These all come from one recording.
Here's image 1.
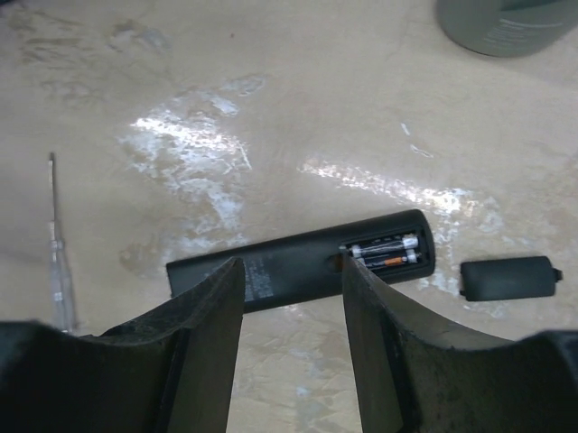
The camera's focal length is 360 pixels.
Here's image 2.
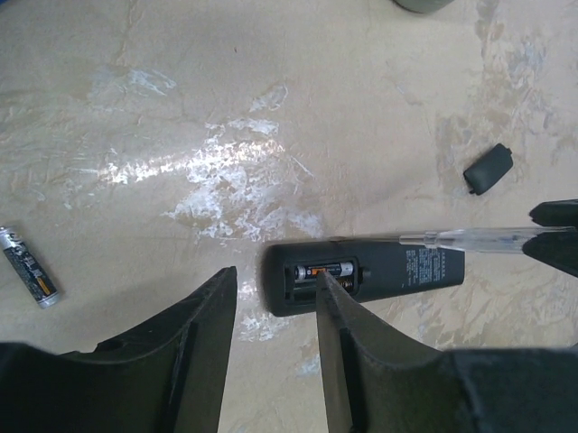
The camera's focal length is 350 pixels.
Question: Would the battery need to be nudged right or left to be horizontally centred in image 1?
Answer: Left.

